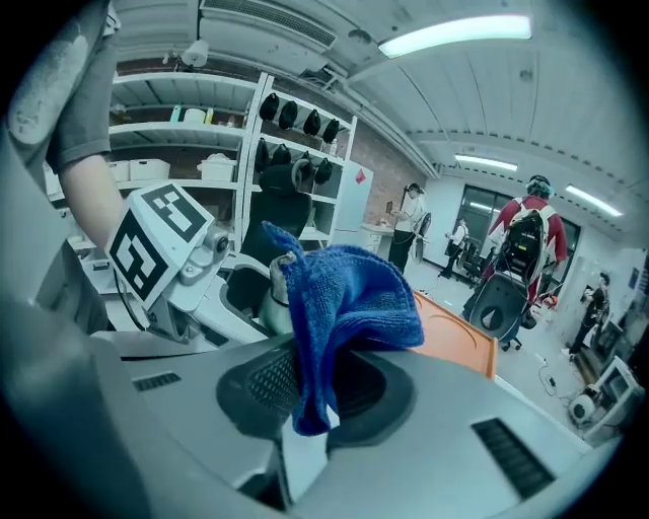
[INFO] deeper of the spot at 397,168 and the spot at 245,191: The spot at 397,168.
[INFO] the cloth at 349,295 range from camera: 95 mm.
